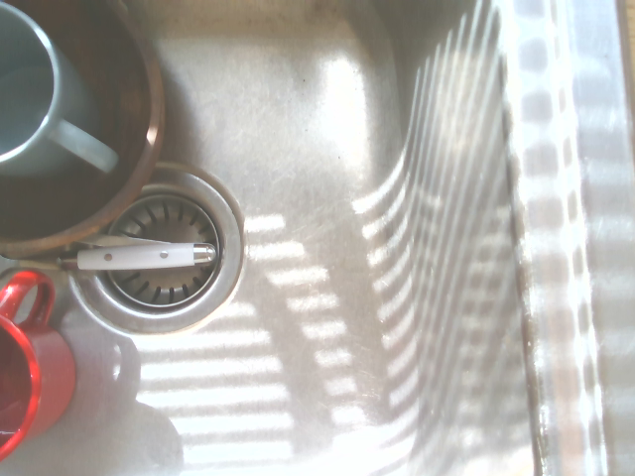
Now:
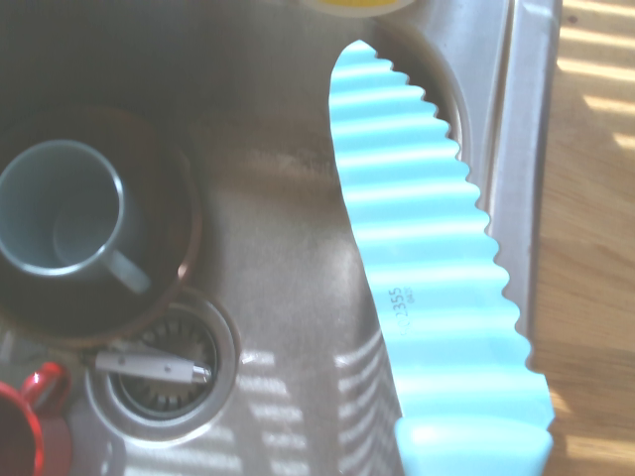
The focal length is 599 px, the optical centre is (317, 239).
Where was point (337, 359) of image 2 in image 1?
[356, 205]
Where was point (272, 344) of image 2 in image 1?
[277, 205]
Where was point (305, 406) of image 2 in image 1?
[328, 262]
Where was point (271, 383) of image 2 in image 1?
[285, 246]
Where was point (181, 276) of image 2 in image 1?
[151, 142]
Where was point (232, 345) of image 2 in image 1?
[232, 216]
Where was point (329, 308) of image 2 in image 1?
[334, 151]
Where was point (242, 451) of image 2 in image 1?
[268, 323]
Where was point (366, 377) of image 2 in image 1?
[394, 215]
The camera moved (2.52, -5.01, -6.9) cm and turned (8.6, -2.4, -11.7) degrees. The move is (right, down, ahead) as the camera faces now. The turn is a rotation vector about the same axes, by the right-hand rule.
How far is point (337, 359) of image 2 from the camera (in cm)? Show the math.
Match in image 1: (356, 205)
Lens distortion: small
With the camera's turn undone = (356, 205) rotated by (-8.6, 2.4, 11.7) degrees = (378, 306)
Parallax in y = 306 - 359 = -53 px
Pixels from centre = 306 - 239 = 67 px
Depth = (focal length · move down - pixels from centre · move ahead) / parallax = (599 · (-5.01) - 67 · (-6.9)) / (-53) = (-3000.99 - (-462.3)) / (-53) = -2538.69 / (-53) = 47.9 cm
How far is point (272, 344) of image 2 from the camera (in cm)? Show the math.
Match in image 1: (277, 205)
Lens distortion: small
With the camera's turn undone = (277, 205) rotated by (-8.6, 2.4, 11.7) degrees = (301, 290)
Parallax in y = 290 - 344 = -54 px
Pixels from centre = 290 - 239 = 51 px
Depth = (focal length · move down - pixels from centre · move ahead) / parallax = (599 · (-5.01) - 51 · (-6.9)) / (-54) = (-3000.99 - (-351.9)) / (-54) = -2649.09 / (-54) = 49.1 cm
